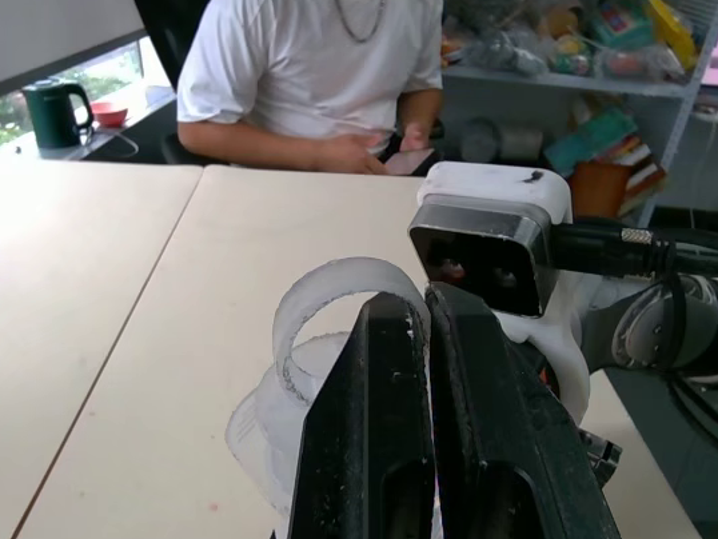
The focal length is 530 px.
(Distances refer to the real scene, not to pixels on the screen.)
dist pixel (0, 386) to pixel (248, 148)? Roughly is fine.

65 cm

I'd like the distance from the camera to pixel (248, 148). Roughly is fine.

95 cm

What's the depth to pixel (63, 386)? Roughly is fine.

38 cm

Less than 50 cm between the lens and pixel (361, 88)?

no

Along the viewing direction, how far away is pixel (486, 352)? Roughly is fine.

7 cm

